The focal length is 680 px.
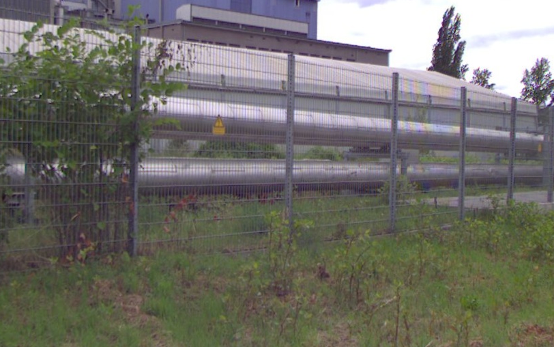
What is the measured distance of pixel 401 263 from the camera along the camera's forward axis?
27.7 ft

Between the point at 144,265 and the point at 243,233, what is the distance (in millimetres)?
2646

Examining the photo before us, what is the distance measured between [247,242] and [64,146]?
2.85 m

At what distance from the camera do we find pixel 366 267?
8291 mm

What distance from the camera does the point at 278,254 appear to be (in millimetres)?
7456

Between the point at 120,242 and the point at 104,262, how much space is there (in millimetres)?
454

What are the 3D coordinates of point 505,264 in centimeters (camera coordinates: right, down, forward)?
(292, 111, 887)

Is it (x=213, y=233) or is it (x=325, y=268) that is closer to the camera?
(x=325, y=268)

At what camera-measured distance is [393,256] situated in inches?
353

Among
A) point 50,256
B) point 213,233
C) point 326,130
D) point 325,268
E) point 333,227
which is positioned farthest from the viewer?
point 333,227

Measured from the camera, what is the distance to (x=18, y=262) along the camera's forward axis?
6.50m

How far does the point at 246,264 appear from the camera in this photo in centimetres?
788

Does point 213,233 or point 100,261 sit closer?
point 100,261

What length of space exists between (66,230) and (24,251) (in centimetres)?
46

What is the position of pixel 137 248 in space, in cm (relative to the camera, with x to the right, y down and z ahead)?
(-154, 79, 735)

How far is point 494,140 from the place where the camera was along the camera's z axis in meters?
14.0

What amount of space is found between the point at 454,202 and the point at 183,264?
879 centimetres

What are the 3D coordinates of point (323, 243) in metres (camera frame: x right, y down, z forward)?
(0.63, 0.93, 9.44)

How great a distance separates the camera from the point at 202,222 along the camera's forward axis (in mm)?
9994

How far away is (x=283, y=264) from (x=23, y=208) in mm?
3096

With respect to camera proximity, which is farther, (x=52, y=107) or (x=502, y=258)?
(x=502, y=258)

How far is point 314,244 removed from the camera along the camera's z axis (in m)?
9.04

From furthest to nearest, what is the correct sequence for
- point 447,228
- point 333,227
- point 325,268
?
point 447,228
point 333,227
point 325,268
